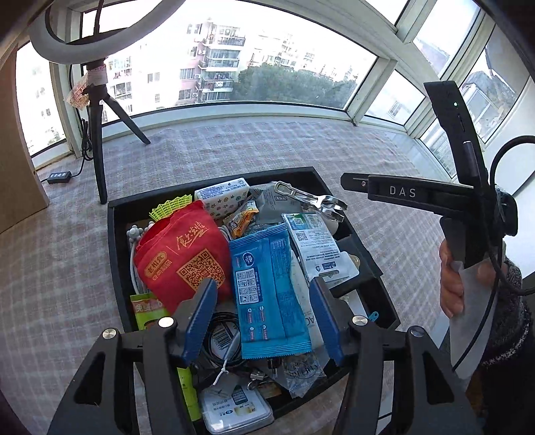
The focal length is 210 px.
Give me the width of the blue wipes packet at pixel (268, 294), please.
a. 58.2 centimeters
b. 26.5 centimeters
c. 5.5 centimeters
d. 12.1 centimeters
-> c
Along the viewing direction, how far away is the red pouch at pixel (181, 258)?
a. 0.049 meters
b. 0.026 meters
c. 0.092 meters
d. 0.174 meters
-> d
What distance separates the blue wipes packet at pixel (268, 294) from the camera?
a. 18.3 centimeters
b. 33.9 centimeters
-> a
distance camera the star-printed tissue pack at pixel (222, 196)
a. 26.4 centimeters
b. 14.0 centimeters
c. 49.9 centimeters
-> a
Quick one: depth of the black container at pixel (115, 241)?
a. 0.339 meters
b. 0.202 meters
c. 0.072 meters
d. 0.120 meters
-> b
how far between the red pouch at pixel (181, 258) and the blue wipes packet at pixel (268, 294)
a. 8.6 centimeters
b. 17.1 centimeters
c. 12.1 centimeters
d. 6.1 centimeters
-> a
